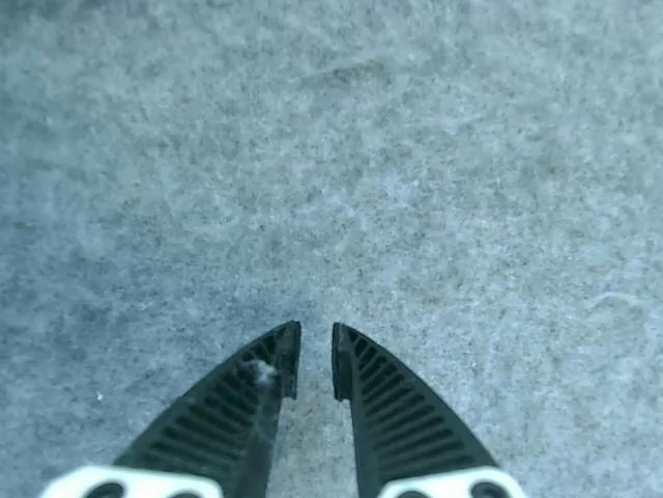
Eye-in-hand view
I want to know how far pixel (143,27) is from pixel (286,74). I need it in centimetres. 5.0 centimeters
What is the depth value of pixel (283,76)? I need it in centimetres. 16.7 centimeters
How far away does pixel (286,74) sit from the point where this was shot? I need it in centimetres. 16.7 centimeters
